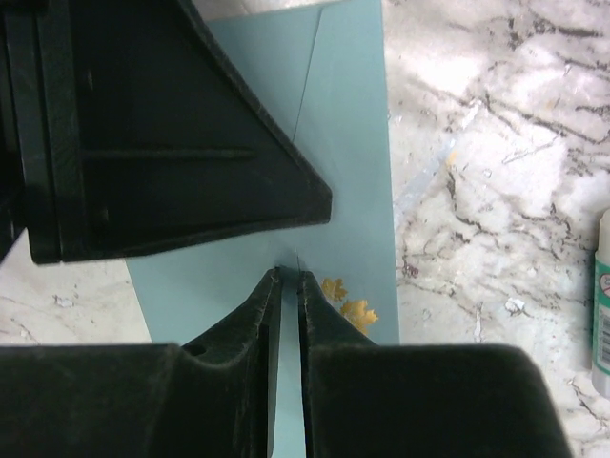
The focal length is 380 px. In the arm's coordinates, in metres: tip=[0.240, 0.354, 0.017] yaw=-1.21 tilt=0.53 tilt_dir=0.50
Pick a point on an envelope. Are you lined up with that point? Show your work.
Envelope: pixel (310, 61)
Spot straight below the gripper: (294, 277)
Offset right in the image ~ 0.008 m
Offset up in the image ~ 0.080 m
Image right, in the arm's axes = (cos(yaw), sin(yaw)) = (cos(-1.21), sin(-1.21)) = (0.353, -0.936)
Image up, in the arm's axes = (-sin(yaw), cos(yaw)) = (0.936, 0.353)
Move = offset right * image right + offset up * image up = 0.008 * (0.353, -0.936) + 0.080 * (0.936, 0.353) = (0.078, 0.021) m
Goal = tip + move = (0.240, 0.354) + (0.078, 0.021) = (0.318, 0.375) m
Length of the move = sqrt(0.078**2 + 0.021**2) = 0.081 m
Lined up (within 0.02 m)? 0.081 >= 0.02, so no
